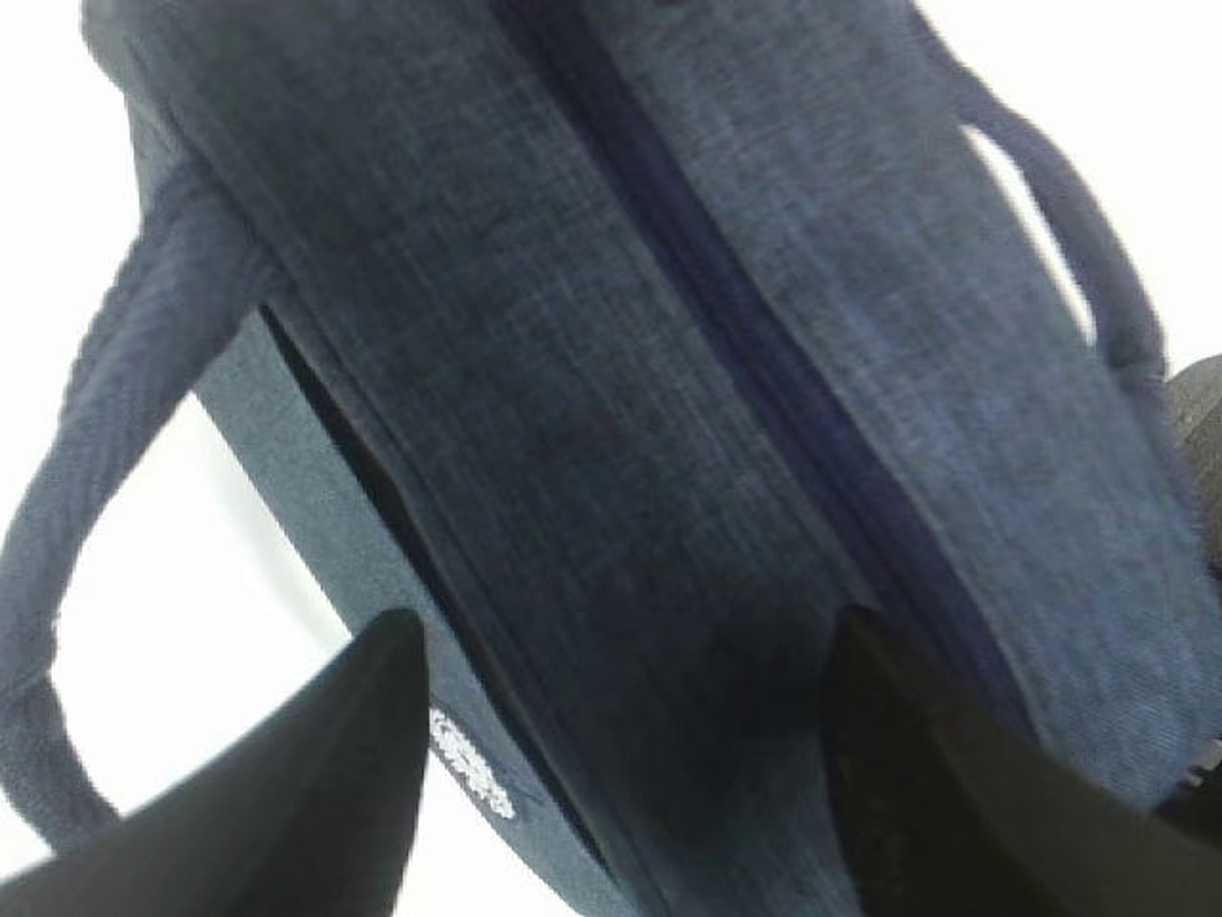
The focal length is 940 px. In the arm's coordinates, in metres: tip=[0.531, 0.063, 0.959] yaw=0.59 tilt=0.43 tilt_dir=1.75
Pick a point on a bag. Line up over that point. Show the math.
Bag: at (638, 342)
Where the gripper would land: (632, 705)
Error right in the picture ≈ -0.001 m
Error up in the picture ≈ 0.045 m
Picture right, in the arm's axes = (cos(yaw), sin(yaw)) = (cos(0.59), sin(0.59)) = (0.831, 0.556)
Picture up, in the arm's axes = (-sin(yaw), cos(yaw)) = (-0.556, 0.831)
Move = error right × picture right + error up × picture up = -0.001 × (0.831, 0.556) + 0.045 × (-0.556, 0.831) = (-0.026, 0.037) m
Goal = tip + move = (0.531, 0.063) + (-0.026, 0.037) = (0.505, 0.100) m
Distance to move = √((-0.026)² + 0.037²) = 0.045 m
Lined up to begin with (within 0.02 m)? 0.045 ≥ 0.02, so no
